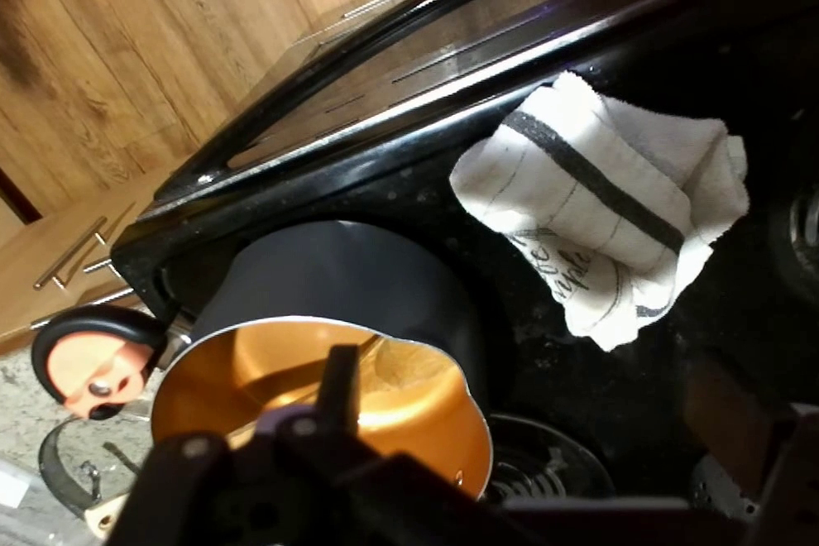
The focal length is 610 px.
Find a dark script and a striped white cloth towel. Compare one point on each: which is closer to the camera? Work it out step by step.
Dark script: pixel (567, 263), depth ≈ 41.4 cm
Striped white cloth towel: pixel (610, 228), depth ≈ 37.3 cm
Depths: 37.3 < 41.4
Closer: striped white cloth towel
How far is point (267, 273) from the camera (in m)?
0.380
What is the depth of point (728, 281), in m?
0.470
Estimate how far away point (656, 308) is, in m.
0.417
